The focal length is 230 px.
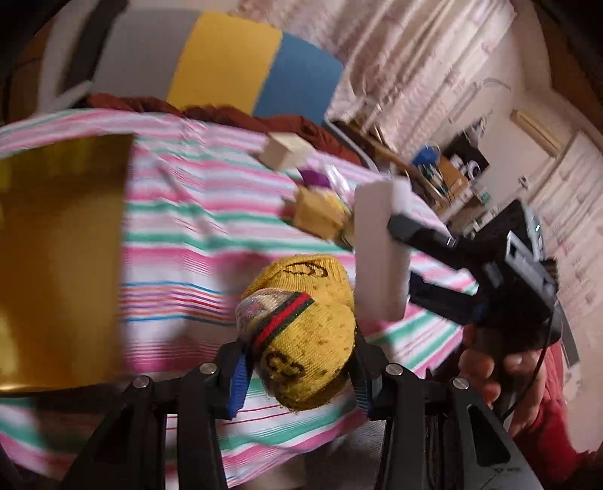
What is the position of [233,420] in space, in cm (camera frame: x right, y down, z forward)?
(-4.6, 10.9, 12.9)

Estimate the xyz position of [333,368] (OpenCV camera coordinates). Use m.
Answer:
(0.013, 0.042, 0.085)

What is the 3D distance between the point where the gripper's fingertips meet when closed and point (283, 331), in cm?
4.5

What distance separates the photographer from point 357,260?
166 mm

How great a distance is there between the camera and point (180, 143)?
0.306 m

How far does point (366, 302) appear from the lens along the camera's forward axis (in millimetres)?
163

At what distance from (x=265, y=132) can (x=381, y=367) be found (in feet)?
1.877

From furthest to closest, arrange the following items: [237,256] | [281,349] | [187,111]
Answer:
[187,111], [237,256], [281,349]

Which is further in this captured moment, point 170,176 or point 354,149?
point 354,149

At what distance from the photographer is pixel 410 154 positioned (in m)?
1.592

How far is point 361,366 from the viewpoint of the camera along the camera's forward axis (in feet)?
0.263

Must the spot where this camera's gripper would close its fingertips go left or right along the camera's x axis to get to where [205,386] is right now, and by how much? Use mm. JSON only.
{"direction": "left", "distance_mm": 32}

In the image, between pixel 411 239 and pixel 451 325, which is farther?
pixel 451 325

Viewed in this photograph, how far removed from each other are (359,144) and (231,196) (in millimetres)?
1076

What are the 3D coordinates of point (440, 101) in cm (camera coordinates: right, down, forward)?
(106.2, -121.6, 117.2)

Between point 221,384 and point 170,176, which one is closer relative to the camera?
point 221,384

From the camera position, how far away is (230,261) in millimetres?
215

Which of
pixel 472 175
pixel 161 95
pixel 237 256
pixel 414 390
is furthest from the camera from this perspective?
pixel 472 175

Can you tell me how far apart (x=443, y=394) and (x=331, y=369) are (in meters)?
0.046

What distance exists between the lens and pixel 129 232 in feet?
0.585

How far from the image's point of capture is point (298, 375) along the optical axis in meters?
0.082

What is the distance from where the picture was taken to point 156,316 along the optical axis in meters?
0.147

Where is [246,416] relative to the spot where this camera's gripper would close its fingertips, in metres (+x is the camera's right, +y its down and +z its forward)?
(-0.037, 0.074, 0.005)

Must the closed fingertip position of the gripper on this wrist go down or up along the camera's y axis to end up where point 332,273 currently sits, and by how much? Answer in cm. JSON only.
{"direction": "up", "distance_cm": 2.9}

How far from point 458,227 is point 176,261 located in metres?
3.125

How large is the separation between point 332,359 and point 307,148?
405 mm

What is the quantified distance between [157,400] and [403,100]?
65.72 inches
